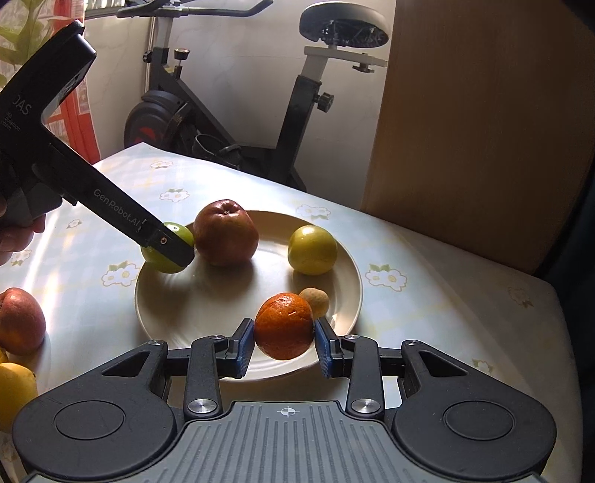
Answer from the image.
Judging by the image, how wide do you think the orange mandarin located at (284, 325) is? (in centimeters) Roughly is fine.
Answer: 3 centimetres
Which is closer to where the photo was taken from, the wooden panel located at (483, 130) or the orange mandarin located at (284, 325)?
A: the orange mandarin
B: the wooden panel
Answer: A
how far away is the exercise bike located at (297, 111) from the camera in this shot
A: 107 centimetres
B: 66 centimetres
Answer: B
